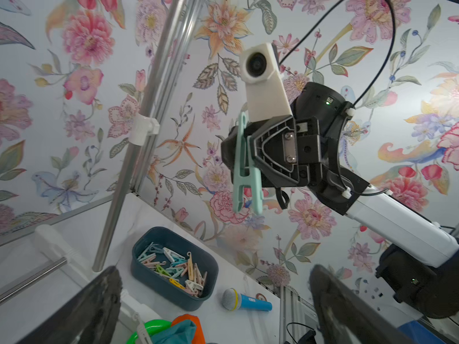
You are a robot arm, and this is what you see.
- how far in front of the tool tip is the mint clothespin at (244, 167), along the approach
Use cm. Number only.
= 7.2
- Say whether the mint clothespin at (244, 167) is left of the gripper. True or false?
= false
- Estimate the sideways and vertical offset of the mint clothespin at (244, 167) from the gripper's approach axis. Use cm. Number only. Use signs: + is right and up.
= [2.2, 2.1]
